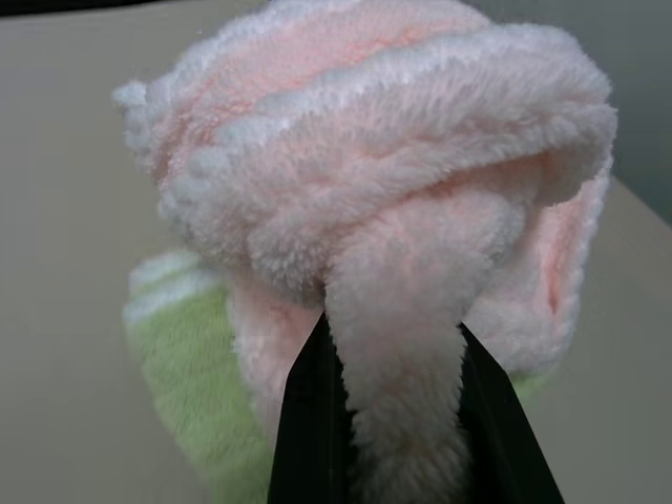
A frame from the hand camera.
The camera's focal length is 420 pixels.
Find the depth of point column 321, row 70. Use cm. Format: JSON
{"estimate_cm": 7.6}
Find the depth of point column 527, row 171. Use cm. Format: JSON
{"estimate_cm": 7.7}
Find the depth of point column 442, row 97. Use cm. Format: JSON
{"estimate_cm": 6.3}
Find the depth of point column 496, row 101. Use cm. Format: JSON
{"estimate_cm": 6.5}
Find the depth of point column 444, row 350. Use cm. Format: JSON
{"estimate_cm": 6.3}
Find the depth of point column 307, row 153. Use cm. Format: JSON
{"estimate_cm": 6.2}
How far are point column 321, row 70 and point column 496, row 101 from each other? Use cm. Format: JSON
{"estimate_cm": 3.1}
